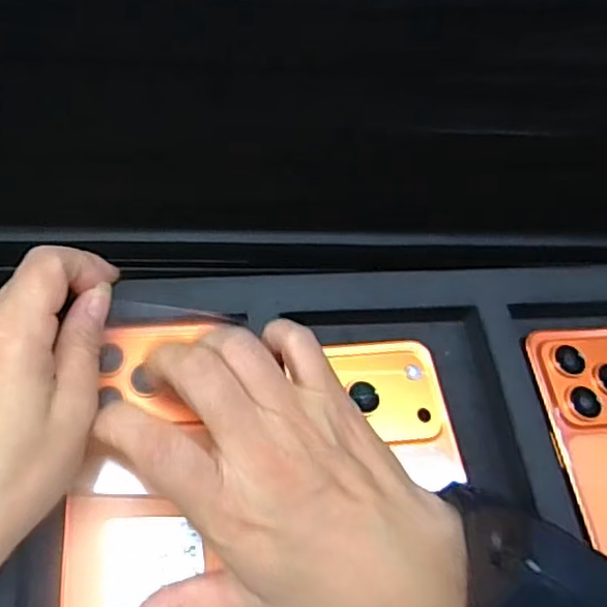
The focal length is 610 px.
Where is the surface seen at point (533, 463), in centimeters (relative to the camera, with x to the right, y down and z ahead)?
(9.9, 6.7, 31.5)

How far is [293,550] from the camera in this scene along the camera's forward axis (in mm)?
235

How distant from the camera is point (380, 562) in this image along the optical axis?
0.777ft

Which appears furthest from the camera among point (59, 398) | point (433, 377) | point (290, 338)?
point (433, 377)

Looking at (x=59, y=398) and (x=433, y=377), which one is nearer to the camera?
(x=59, y=398)

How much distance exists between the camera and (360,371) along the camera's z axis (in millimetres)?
321

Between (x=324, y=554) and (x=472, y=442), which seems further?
(x=472, y=442)

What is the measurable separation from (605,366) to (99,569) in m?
0.258

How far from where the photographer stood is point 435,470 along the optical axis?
1.022 ft

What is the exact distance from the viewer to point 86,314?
0.256m

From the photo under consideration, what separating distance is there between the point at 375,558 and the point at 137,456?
0.292ft

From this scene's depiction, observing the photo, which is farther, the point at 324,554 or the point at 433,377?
the point at 433,377

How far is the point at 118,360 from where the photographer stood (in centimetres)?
29.3

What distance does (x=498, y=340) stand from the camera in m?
0.330

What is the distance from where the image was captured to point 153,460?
225 mm

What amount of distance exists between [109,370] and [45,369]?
0.063m

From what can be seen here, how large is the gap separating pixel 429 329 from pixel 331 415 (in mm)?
111

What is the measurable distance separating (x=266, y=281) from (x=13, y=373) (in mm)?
142

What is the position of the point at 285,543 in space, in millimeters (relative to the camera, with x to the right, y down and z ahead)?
(-9, 81, 235)

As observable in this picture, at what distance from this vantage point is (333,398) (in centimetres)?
26.1

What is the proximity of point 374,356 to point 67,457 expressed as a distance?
0.510ft

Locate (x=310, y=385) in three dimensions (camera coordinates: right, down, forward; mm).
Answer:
(0, 31, 259)

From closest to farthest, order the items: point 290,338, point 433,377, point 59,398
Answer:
point 59,398, point 290,338, point 433,377
